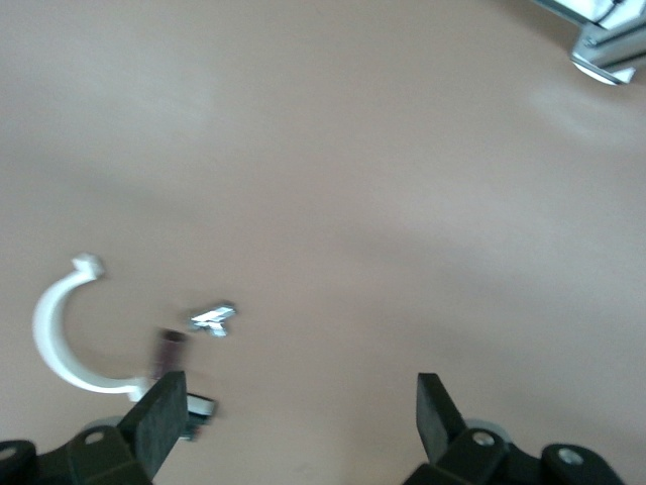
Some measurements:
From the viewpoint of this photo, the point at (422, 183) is 496 mm away.
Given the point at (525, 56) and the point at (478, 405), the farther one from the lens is the point at (478, 405).
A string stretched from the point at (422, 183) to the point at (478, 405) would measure 333 mm.
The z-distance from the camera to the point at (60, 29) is 437 mm.
